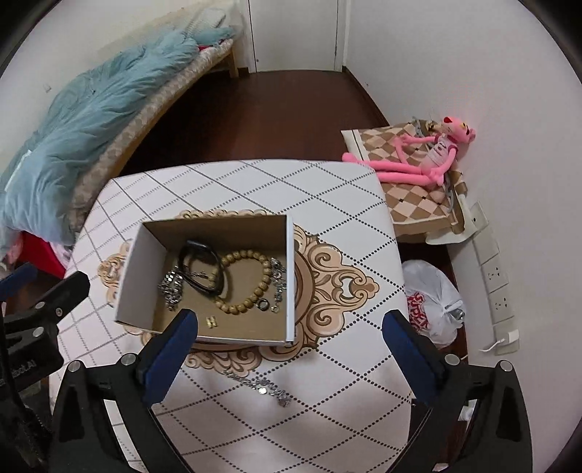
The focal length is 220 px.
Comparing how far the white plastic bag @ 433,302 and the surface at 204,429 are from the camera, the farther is the white plastic bag @ 433,302.
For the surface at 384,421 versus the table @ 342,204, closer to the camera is the surface at 384,421.
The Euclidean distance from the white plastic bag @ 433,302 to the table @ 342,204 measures 411mm.
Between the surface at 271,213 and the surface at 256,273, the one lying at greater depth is the surface at 271,213.
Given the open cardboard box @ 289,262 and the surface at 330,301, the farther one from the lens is the surface at 330,301.
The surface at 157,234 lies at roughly 242mm from the camera.
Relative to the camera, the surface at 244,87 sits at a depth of 1531mm.
